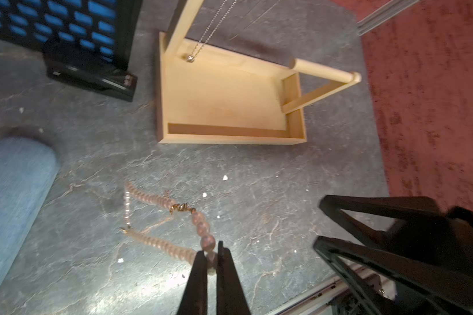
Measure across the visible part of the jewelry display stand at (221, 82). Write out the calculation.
Physical size ≈ 32.6 cm
Edges: (159, 41), (306, 139)
Size in the image = √((306 − 159)² + (139 − 41)²) = 177 px
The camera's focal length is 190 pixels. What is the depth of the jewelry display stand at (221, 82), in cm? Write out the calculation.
Distance = focal length × physical size / size in the image = 190 × 32.6 / 177 = 35.0 cm
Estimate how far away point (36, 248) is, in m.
0.219
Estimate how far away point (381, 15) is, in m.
0.661
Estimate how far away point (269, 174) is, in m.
0.396
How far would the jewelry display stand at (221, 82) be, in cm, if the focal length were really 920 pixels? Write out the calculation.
Distance = focal length × physical size / size in the image = 920 × 32.6 / 177 = 169.4 cm
